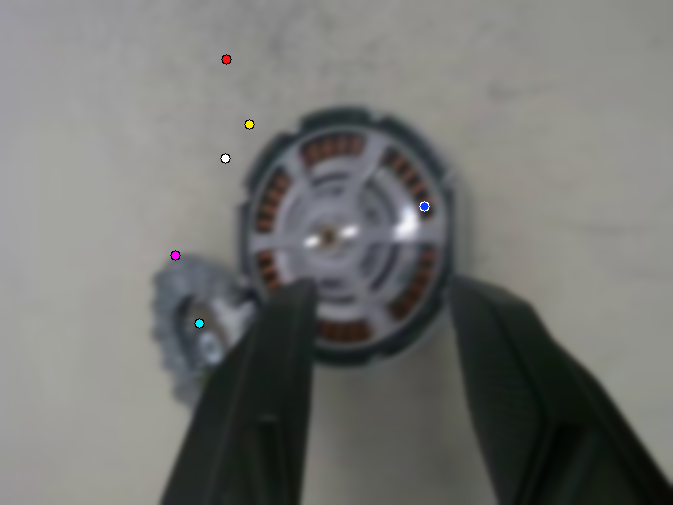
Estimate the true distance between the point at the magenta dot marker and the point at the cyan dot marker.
1.6 in
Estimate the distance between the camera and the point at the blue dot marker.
4.8 in
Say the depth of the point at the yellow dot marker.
6.9 in
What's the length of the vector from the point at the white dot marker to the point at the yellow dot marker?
0.7 in
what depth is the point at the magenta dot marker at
7.8 in
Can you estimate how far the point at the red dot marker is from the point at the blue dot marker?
4.7 in
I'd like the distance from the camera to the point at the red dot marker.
7.1 in
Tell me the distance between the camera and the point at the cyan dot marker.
7.0 in
